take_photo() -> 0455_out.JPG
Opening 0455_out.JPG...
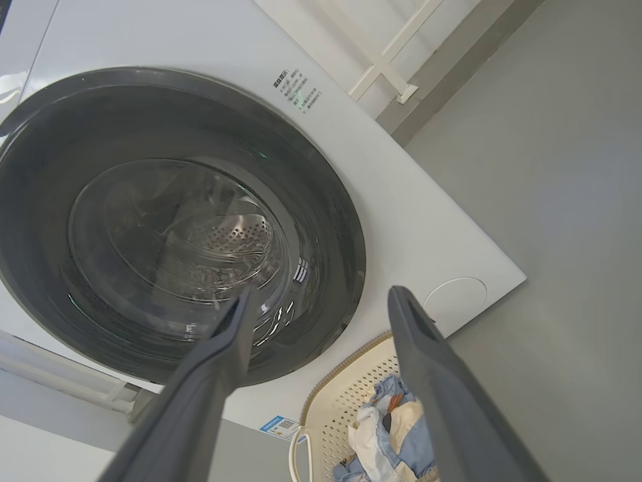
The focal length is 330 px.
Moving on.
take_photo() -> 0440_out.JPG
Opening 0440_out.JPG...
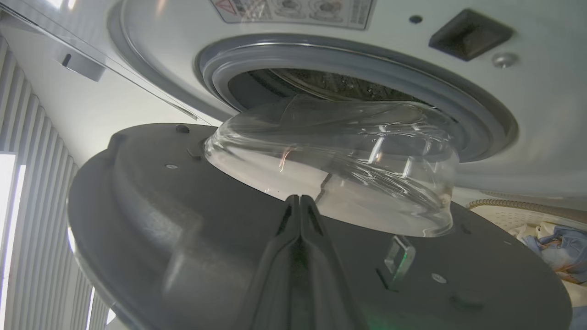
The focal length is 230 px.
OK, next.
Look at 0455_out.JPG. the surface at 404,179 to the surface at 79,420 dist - 1.614 m
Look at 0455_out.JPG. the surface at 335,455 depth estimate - 0.531 m
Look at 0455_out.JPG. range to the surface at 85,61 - 0.300 m
